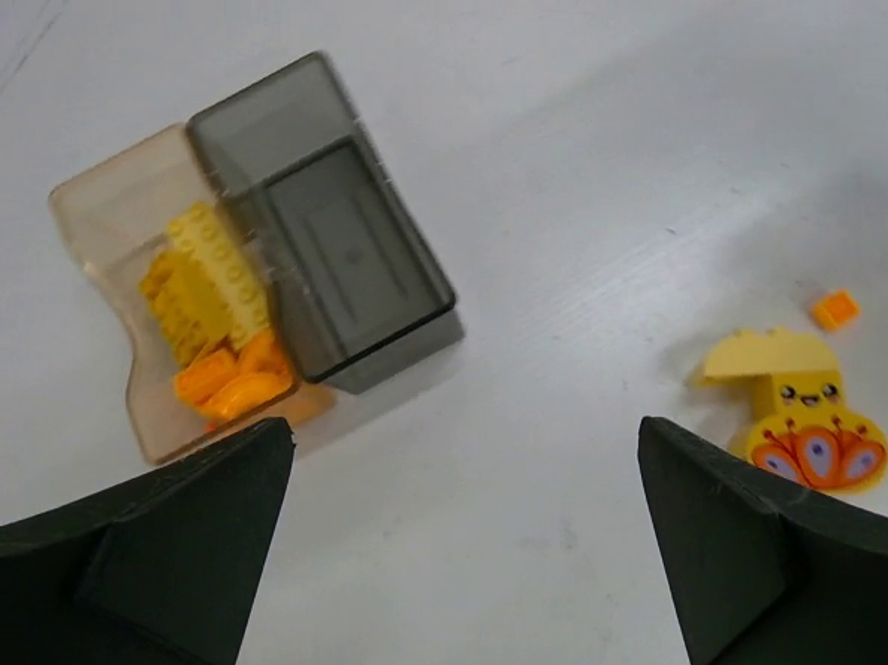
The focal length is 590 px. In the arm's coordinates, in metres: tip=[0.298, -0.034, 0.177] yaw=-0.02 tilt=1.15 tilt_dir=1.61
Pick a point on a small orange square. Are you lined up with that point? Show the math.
Small orange square: pixel (834, 310)
Spot straight below the gripper: (510, 476)
Offset right in the image ≈ 0.171 m
Offset up in the image ≈ 0.081 m
Image right, in the arm's axes = (cos(yaw), sin(yaw)) = (cos(-0.02), sin(-0.02)) = (1.000, -0.020)
Image up, in the arm's axes = (-sin(yaw), cos(yaw)) = (0.020, 1.000)
Move = offset right × image right + offset up × image up = 0.171 × (1.000, -0.020) + 0.081 × (0.020, 1.000) = (0.173, 0.078) m
Target = tip + move = (0.298, -0.034) + (0.173, 0.078) = (0.471, 0.044) m
Distance to move = √(0.173² + 0.078²) = 0.190 m
Lined up (within 0.02 m)? 0.190 ≥ 0.02, so no
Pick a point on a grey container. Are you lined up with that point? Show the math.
Grey container: pixel (364, 298)
Spot straight below the gripper: (510, 476)
Offset right in the image ≈ -0.083 m
Offset up in the image ≈ 0.101 m
Image right, in the arm's axes = (cos(yaw), sin(yaw)) = (cos(-0.02), sin(-0.02)) = (1.000, -0.020)
Image up, in the arm's axes = (-sin(yaw), cos(yaw)) = (0.020, 1.000)
Move = offset right × image right + offset up × image up = -0.083 × (1.000, -0.020) + 0.101 × (0.020, 1.000) = (-0.081, 0.103) m
Target = tip + move = (0.298, -0.034) + (-0.081, 0.103) = (0.217, 0.069) m
Distance to move = √((-0.081)² + 0.103²) = 0.131 m
Lined up (within 0.02 m)? 0.131 ≥ 0.02, so no
